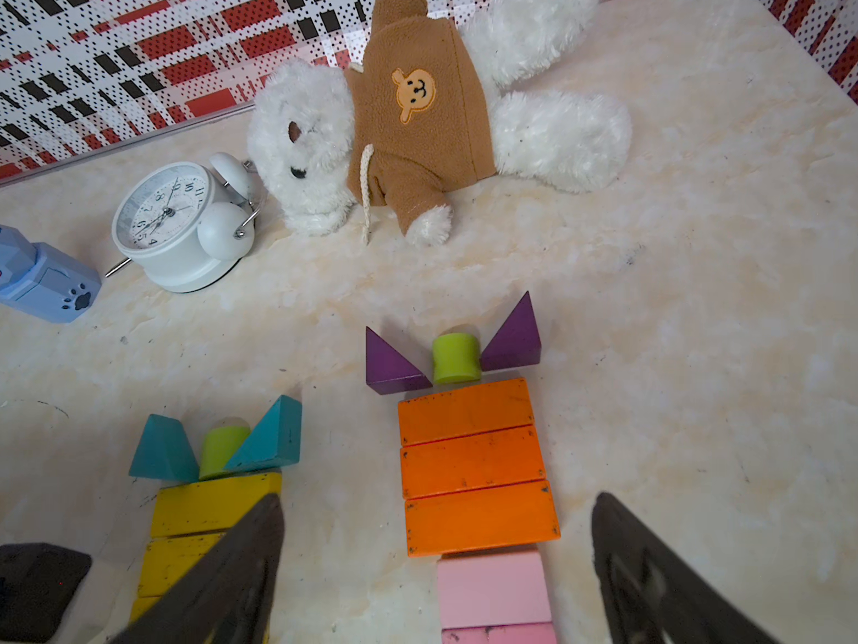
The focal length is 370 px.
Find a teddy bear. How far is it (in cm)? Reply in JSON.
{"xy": [392, 131], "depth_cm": 29.3}
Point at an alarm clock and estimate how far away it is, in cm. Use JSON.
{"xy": [183, 232], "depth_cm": 32.0}
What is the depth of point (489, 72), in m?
0.297
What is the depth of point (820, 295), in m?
0.247
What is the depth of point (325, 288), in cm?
33.2
